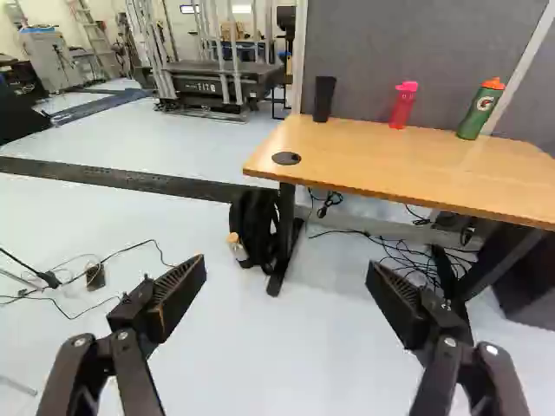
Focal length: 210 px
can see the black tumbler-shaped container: Yes.
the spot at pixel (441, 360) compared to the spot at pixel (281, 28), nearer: The spot at pixel (441, 360).
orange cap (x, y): (492, 84)
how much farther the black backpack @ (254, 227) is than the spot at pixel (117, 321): 86 cm.
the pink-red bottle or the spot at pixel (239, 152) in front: The pink-red bottle.
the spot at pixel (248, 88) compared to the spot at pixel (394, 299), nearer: The spot at pixel (394, 299).
